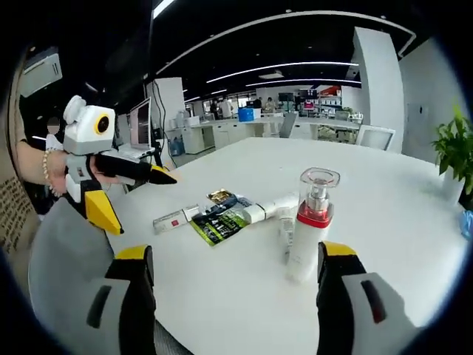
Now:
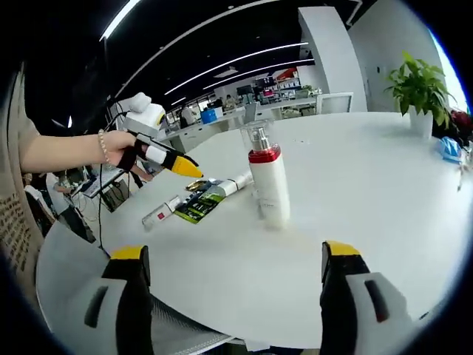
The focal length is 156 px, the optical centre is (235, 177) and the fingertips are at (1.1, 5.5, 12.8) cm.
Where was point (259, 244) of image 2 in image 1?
[273, 294]
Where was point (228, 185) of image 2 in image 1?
[256, 212]
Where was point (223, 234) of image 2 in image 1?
[238, 270]
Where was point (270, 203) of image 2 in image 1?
[301, 262]
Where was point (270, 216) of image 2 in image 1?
[294, 268]
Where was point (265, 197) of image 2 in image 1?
[298, 255]
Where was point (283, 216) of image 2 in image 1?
[308, 275]
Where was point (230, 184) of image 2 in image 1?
[258, 212]
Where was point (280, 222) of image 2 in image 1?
[301, 277]
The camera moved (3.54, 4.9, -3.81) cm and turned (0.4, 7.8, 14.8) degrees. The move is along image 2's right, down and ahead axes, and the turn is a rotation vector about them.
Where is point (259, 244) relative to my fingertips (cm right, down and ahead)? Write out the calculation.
In image 1: (273, 294)
Lens distortion: too large to triangulate
Depth by eye ≈ 21.8 cm
Right of the camera ≈ 3.6 cm
Down from the camera ≈ 10.1 cm
From the fingertips = (right, down, depth) − fingertips = (3.6, 10.1, 21.8) − (1.1, 5.5, 12.8) = (2.5, 4.6, 9.0) cm
Between the fingers? no
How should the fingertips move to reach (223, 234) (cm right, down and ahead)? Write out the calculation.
In image 1: (238, 270)
Lens distortion: too large to triangulate
Depth by eye ≈ 25.9 cm
Right of the camera ≈ -2.0 cm
Down from the camera ≈ 10.0 cm
From the fingertips = (right, down, depth) − fingertips = (-2.0, 10.0, 25.9) − (1.1, 5.5, 12.8) = (-3.1, 4.5, 13.1) cm
Between the fingers? no
